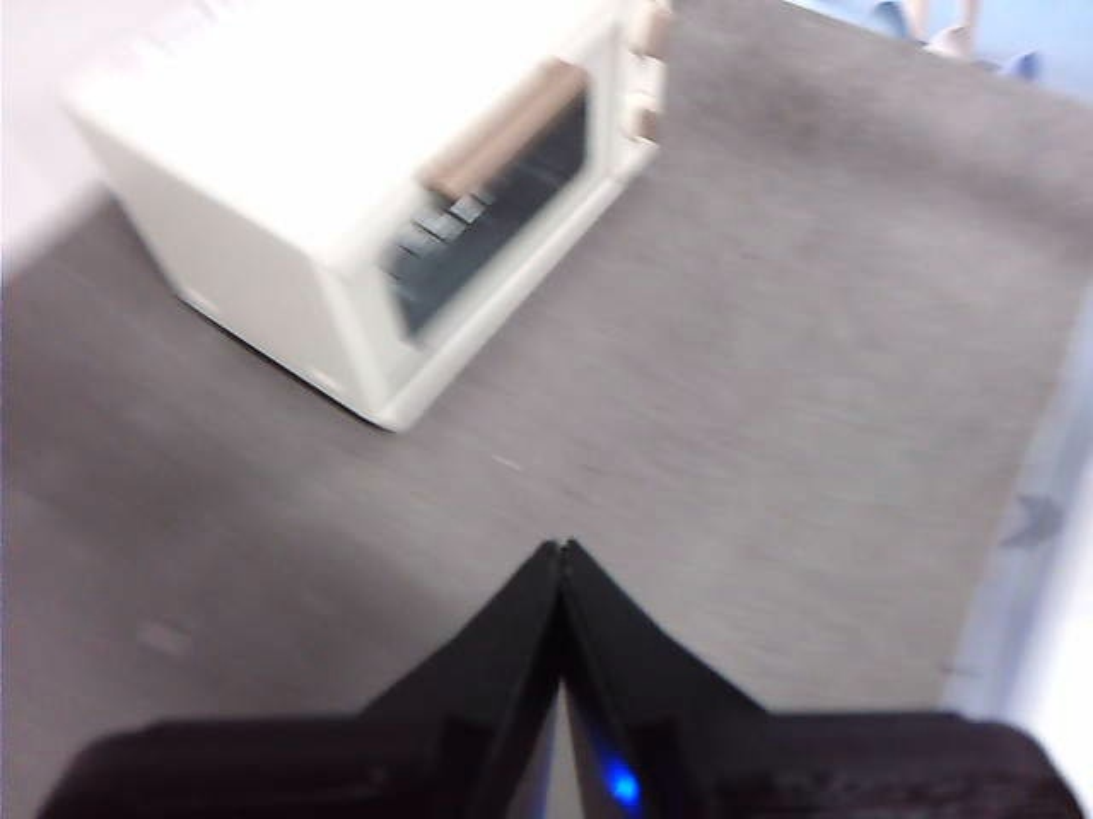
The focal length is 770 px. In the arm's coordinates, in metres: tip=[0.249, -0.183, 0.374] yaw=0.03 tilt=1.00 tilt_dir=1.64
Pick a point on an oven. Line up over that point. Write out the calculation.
Oven: pixel (368, 188)
Where the gripper would land: below the picture
Offset right in the picture: about -0.108 m
Offset up in the picture: about 0.291 m
Picture right, in the arm's axes = (cos(yaw), sin(yaw)) = (cos(0.03), sin(0.03)) = (1.000, 0.030)
Picture up, in the arm's axes = (-sin(yaw), cos(yaw)) = (-0.030, 1.000)
Move = offset right * picture right + offset up * picture up = -0.108 * (1.000, 0.030) + 0.291 * (-0.030, 1.000) = (-0.117, 0.288) m
New position = tip + move = (0.249, -0.183) + (-0.117, 0.288) = (0.132, 0.105) m
Distance to move = sqrt((-0.117)^2 + 0.288^2) = 0.311 m
Lined up already (within 0.02 m)? 0.311 >= 0.02, so no
